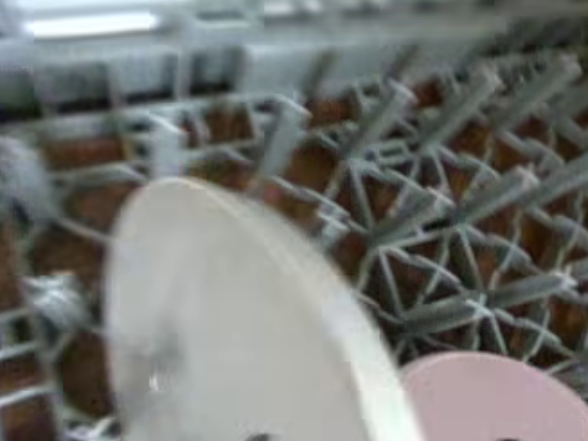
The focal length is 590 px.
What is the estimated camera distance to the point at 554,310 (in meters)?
0.328

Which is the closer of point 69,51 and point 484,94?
point 69,51

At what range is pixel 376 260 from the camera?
0.320 m

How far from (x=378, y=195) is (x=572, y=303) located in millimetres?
135

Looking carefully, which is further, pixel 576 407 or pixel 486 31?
pixel 486 31

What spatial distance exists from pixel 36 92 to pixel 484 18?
0.221m

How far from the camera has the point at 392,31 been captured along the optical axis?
305mm

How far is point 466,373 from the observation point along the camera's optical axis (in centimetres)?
24.1

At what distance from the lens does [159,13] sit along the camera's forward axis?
0.273 meters

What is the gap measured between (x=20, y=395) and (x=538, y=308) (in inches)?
10.53

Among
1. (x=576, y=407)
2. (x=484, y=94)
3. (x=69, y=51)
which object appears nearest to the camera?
(x=576, y=407)

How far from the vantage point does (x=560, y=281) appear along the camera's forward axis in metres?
0.281

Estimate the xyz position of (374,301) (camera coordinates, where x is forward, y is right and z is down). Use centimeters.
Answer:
(31.7, 4.5, 4.5)

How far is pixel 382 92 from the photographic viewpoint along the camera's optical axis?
1.081 ft

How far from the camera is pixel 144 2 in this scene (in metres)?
0.267

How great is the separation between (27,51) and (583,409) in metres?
0.274

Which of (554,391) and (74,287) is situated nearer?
(554,391)

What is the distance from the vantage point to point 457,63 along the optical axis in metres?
0.327

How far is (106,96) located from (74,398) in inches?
5.74

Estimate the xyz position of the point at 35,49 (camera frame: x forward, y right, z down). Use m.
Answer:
(0.264, -0.106, -0.071)

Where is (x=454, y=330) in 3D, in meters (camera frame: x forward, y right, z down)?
(0.312, 0.089, 0.061)

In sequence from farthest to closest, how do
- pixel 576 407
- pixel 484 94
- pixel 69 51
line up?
pixel 484 94 > pixel 69 51 > pixel 576 407

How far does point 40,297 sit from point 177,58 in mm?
129
